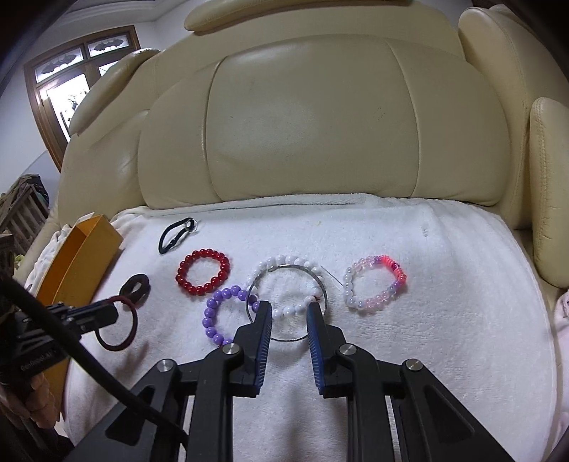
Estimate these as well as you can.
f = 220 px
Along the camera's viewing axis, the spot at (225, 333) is 167mm out.
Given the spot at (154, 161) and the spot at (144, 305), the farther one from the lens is the spot at (154, 161).
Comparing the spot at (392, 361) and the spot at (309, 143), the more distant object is the spot at (309, 143).
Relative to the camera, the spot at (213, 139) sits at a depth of 259mm.
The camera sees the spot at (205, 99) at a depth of 252mm.
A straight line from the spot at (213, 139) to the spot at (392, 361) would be 317mm long.
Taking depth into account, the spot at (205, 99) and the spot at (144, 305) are 294mm apart.
